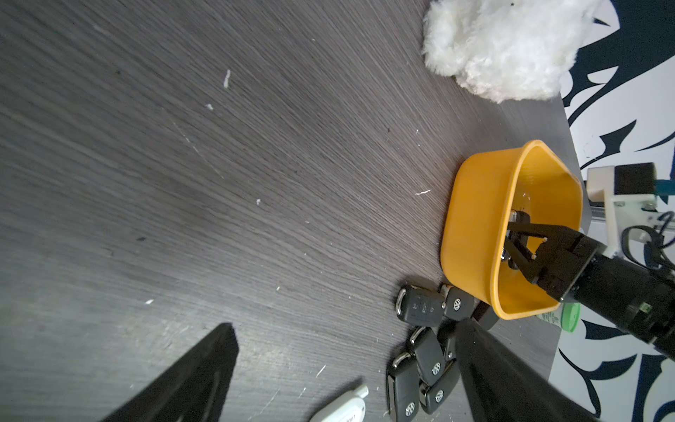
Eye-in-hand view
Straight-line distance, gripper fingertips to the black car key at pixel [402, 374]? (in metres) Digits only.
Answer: 0.179
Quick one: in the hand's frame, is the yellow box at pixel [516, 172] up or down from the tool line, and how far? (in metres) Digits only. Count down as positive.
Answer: -0.020
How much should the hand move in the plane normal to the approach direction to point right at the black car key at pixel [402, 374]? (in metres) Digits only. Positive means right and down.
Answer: (0.057, 0.153)
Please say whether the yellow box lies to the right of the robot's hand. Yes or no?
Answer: yes
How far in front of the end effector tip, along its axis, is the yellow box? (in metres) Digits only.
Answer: 0.128
